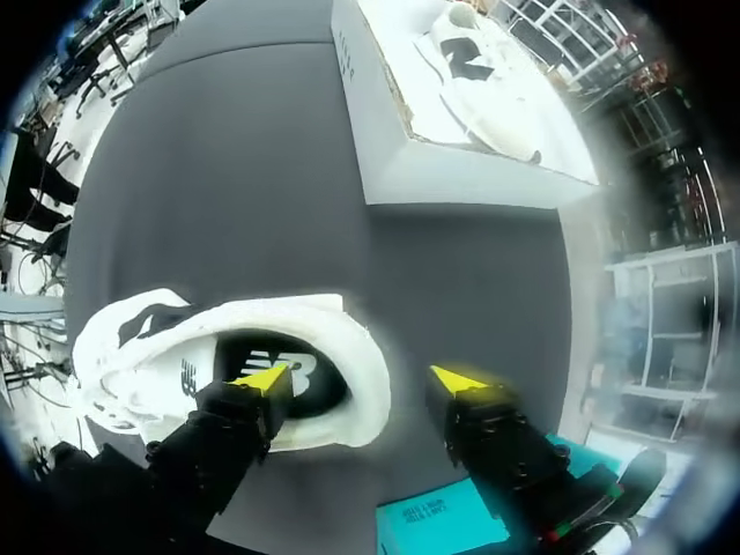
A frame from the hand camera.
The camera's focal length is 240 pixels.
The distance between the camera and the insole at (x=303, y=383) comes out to 0.141 metres.
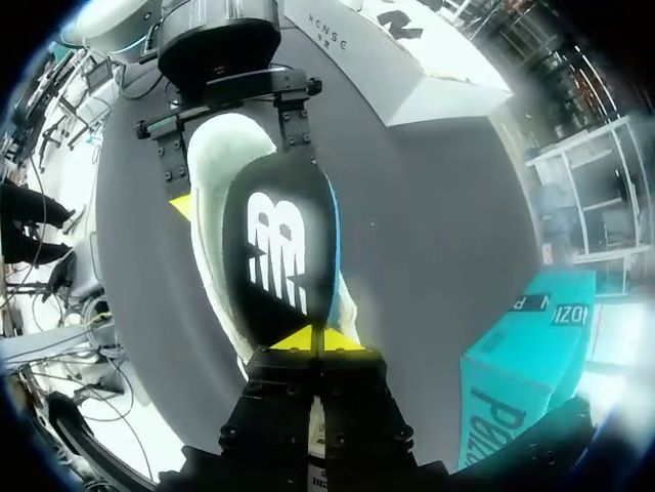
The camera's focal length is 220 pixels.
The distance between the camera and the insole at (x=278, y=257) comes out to 0.105 metres.
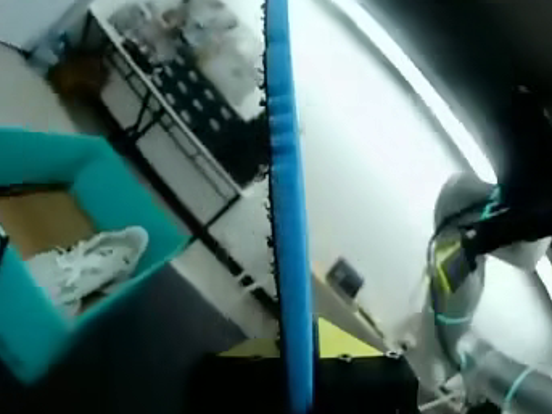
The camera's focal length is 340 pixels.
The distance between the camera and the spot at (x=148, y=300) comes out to 0.669 metres.
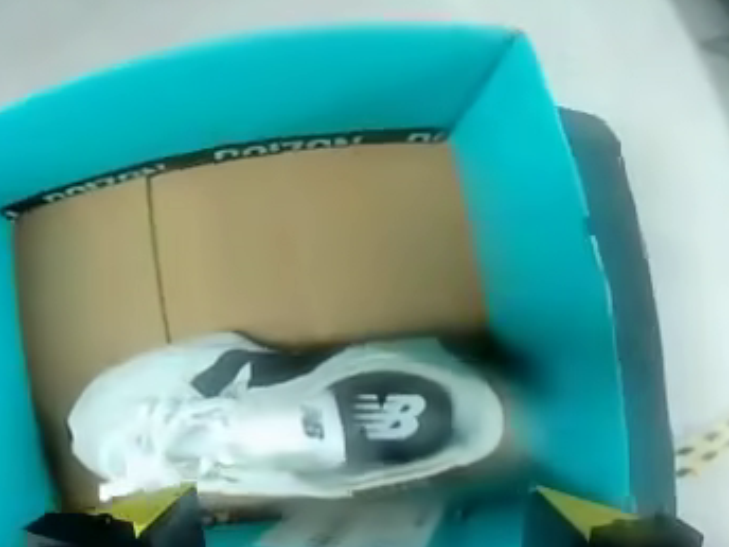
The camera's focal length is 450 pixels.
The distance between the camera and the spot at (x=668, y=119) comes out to 1.402 metres.
